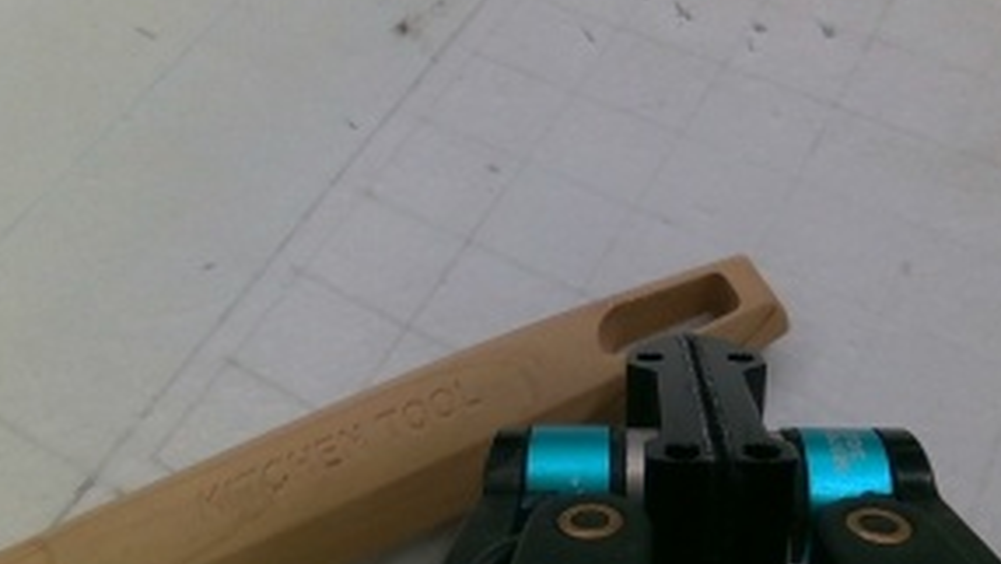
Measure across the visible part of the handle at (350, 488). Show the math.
True size ≈ 2.1 cm
Opposite edges: (316, 411), (378, 552)
Apparent size = √((378 - 316)² + (552 - 411)²) = 154 px
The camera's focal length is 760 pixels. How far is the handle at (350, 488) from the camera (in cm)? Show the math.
Depth = focal length · true size / apparent size = 760 · 2.1 / 154 = 10.4 cm
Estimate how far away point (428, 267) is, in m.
0.135
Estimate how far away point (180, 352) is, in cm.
12.9
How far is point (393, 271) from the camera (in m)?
0.135
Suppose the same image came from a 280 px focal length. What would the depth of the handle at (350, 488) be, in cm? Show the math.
Depth = focal length · true size / apparent size = 280 · 2.1 / 154 = 3.8 cm
